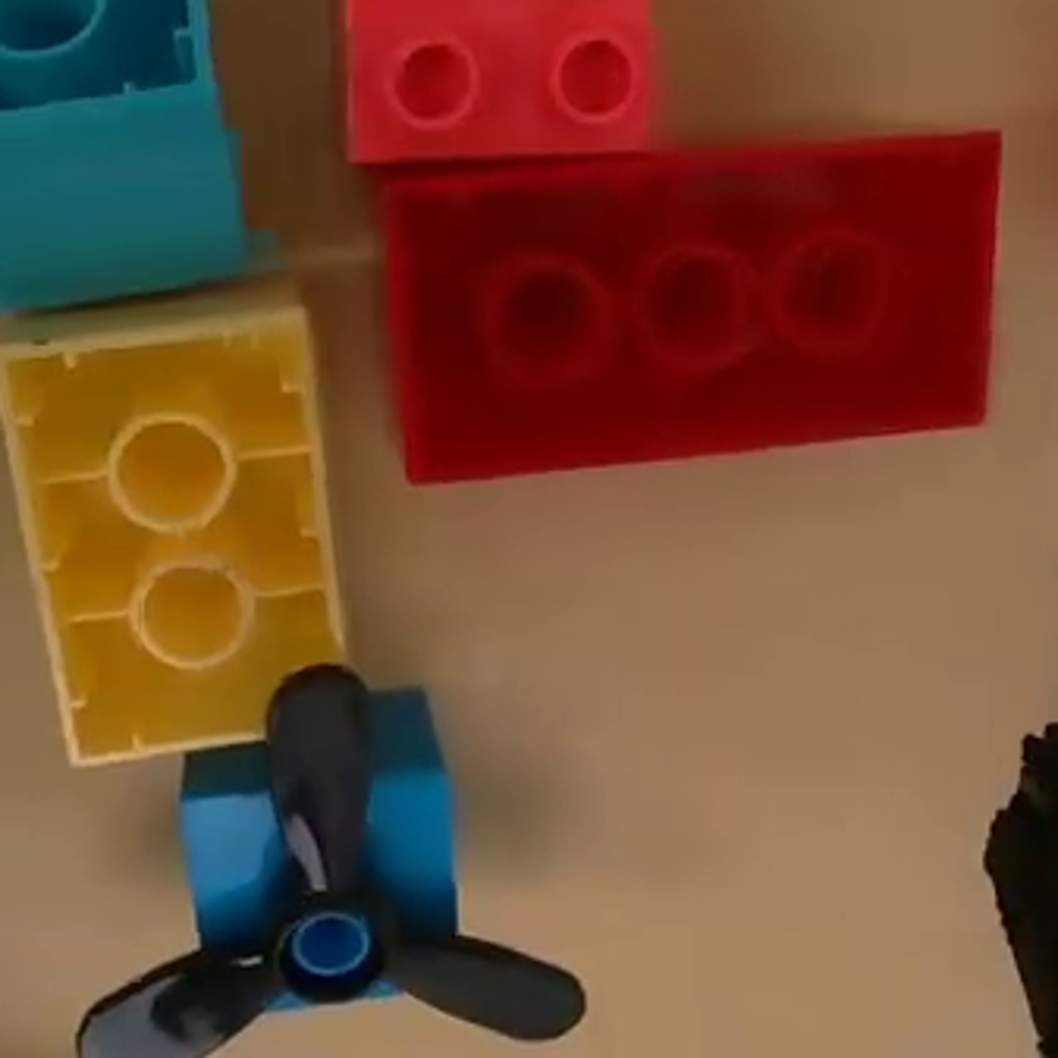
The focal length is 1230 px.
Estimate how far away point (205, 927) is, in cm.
14.7
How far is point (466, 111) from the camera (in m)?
0.124
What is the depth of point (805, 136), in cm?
15.0
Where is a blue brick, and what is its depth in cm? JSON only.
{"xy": [51, 152], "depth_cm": 11.5}
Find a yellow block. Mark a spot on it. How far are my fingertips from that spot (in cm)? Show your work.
Where the fingertips would meet: at (375, 836), depth ≈ 9.5 cm
Yellow block: at (164, 425), depth ≈ 13.4 cm
Ahead = object depth - fingertip depth = 13.4 - 9.5 = 3.9 cm
Right of the fingertips ≈ -2.3 cm
Down from the fingertips ≈ -3.1 cm
Total distance = √(ahead² + right² + down²) = √(3.9² + (-2.3)² + (-3.1)²) = 5.5 cm
